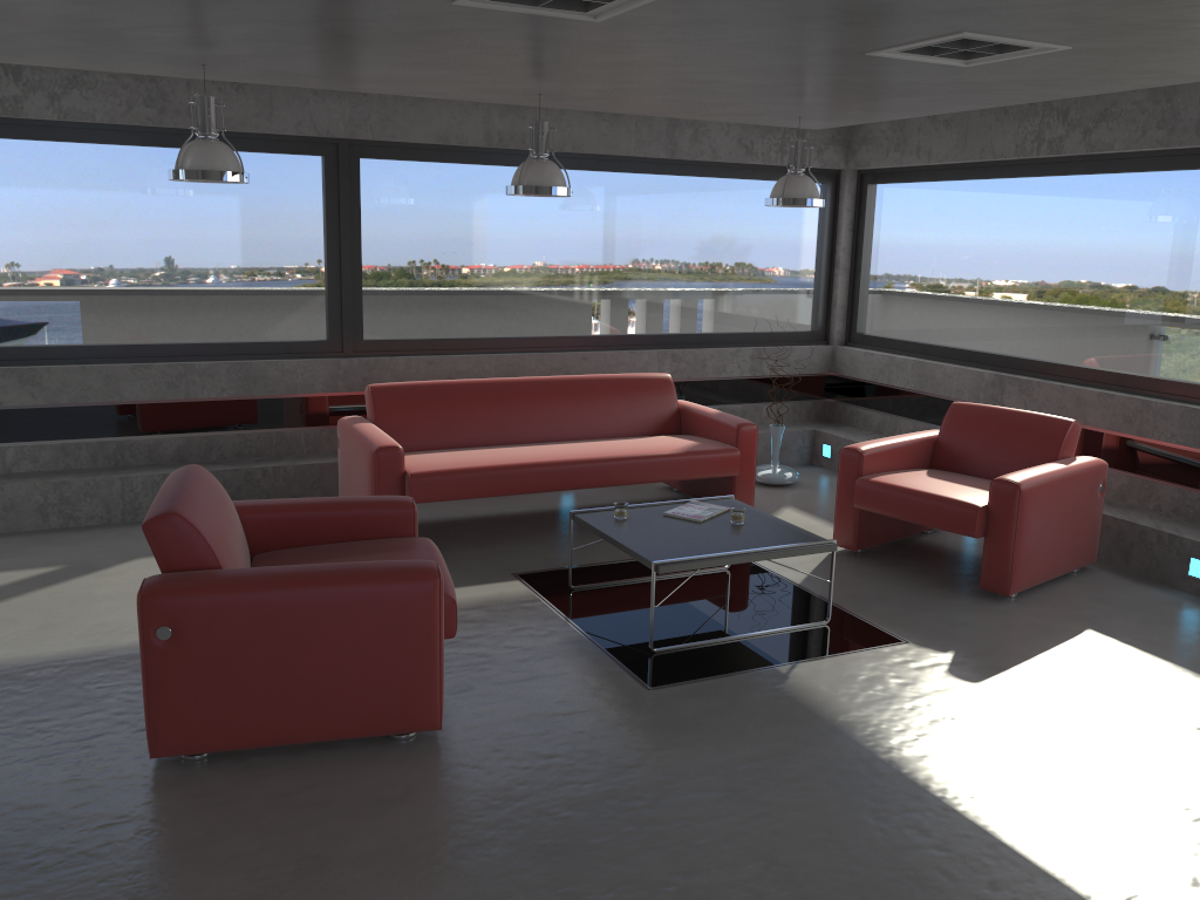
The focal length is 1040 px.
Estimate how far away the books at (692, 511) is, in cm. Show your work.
Opposite edges: (663, 515), (729, 508)
True size ≈ 35.6 cm
Size in the image = √((729 - 663)² + (515 - 508)²) = 66 px
Distance from the camera = focal length × true size / size in the image = 1040 × 35.6 / 66 = 561.0 cm
